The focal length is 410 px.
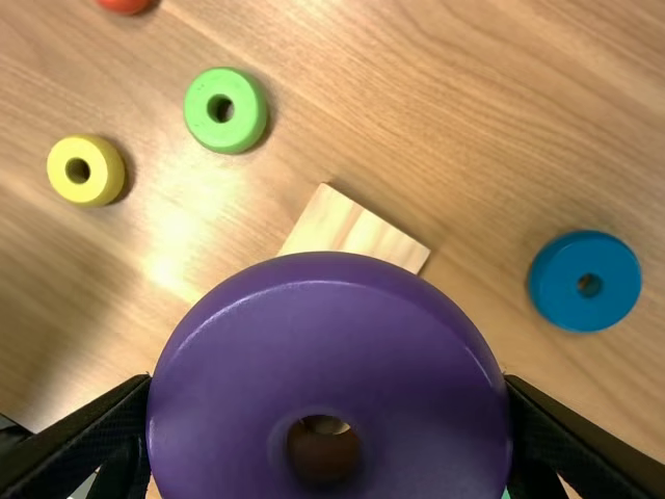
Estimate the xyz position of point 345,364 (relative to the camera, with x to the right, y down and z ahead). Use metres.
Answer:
(0.004, 0.021, 0.074)

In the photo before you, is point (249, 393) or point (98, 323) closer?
point (249, 393)

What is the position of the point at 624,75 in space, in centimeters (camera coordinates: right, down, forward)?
(18.5, -10.9, 24.7)

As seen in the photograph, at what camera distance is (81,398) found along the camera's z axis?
32.0 centimetres

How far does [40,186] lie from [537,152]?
346 mm

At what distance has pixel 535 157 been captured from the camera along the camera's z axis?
0.853 ft

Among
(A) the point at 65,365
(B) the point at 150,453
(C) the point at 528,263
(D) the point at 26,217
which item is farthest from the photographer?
(A) the point at 65,365

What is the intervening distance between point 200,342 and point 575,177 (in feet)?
0.888

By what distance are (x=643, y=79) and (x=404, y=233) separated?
0.173 meters

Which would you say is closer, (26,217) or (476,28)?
(476,28)

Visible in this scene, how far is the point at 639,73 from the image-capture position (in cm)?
24.6

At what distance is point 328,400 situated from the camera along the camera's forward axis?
2.99 inches

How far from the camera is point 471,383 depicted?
7.5cm

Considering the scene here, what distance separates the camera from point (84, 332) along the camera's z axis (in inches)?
12.15

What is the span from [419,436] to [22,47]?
345 mm

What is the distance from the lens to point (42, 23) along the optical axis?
0.879 feet

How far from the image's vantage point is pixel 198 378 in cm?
7.6

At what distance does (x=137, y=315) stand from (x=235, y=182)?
127 mm

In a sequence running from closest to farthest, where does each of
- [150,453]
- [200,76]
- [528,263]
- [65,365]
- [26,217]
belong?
[150,453]
[200,76]
[528,263]
[26,217]
[65,365]

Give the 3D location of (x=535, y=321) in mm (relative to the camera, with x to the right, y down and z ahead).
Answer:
(147, 49, 281)

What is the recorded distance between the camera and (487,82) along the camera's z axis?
254 millimetres

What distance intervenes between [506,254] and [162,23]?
276 mm
